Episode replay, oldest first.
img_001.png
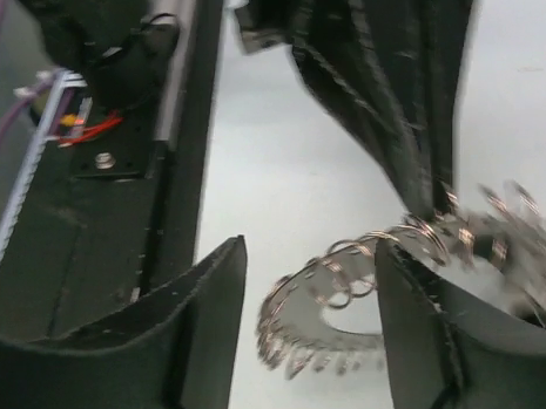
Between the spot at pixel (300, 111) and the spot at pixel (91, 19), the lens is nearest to the spot at pixel (91, 19).
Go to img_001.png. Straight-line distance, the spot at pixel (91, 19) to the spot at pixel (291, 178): 19.6 cm.
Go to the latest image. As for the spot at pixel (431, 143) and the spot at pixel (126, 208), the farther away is the spot at pixel (126, 208).
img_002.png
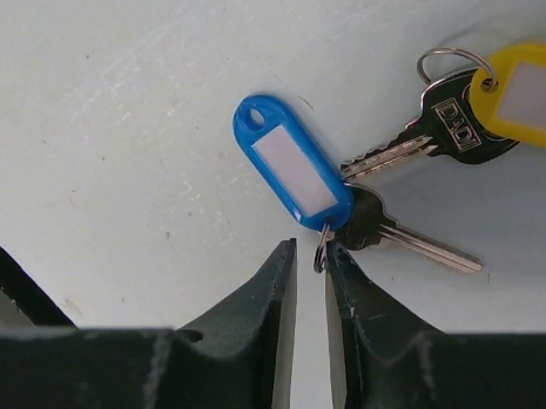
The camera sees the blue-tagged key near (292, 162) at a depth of 14.3 cm.
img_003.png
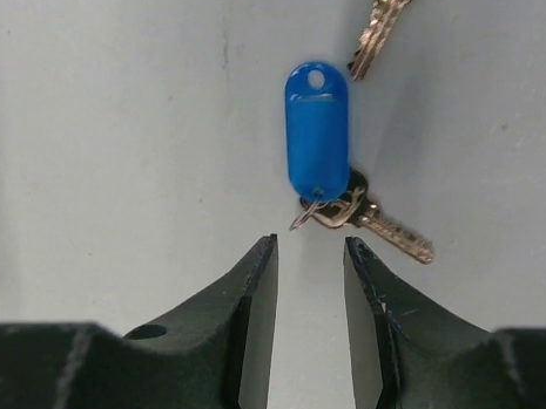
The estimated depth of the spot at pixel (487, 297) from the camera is 16.1 cm.
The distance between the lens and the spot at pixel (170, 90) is 17.2 cm.
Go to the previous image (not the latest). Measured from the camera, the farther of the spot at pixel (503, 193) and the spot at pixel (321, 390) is the spot at pixel (321, 390).
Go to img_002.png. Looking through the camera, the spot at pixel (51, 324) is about 32.3 cm away.
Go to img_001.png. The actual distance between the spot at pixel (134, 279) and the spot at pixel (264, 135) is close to 16.8 cm.
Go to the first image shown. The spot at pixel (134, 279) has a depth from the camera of 36.7 cm.
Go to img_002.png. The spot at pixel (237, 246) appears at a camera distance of 18.2 cm.
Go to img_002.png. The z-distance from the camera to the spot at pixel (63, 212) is 22.6 cm.
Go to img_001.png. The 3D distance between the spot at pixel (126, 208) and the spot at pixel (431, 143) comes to 30.8 cm.
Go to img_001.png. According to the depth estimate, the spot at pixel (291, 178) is 39.8 cm from the camera.
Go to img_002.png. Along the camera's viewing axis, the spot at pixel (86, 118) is 17.9 cm out.
